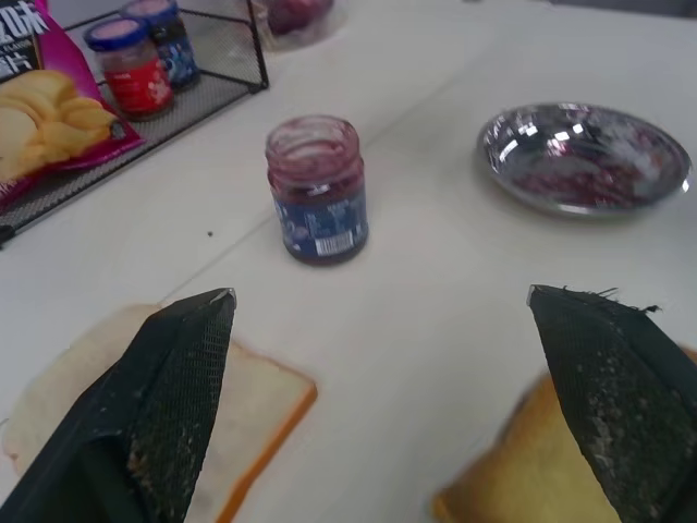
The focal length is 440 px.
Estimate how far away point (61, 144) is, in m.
0.345
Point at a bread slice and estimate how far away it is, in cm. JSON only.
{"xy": [267, 398], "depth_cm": 21.1}
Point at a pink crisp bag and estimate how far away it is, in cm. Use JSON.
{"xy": [59, 125], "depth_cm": 33.7}
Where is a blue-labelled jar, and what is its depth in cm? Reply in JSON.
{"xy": [313, 151], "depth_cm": 23.9}
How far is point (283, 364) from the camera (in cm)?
23.6
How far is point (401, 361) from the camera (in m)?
0.232
